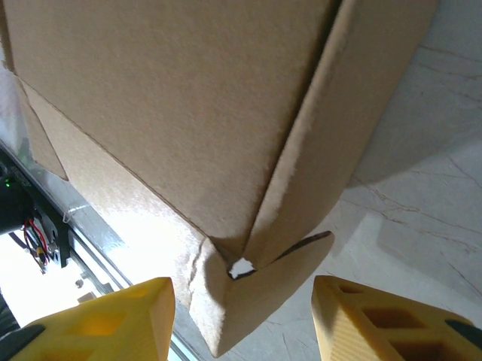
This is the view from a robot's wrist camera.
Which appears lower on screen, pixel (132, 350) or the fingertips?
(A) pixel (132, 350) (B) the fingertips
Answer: A
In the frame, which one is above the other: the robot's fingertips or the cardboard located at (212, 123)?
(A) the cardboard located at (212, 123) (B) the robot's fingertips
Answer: A
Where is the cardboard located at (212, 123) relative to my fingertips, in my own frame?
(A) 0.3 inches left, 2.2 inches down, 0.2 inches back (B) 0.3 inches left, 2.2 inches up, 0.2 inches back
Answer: B
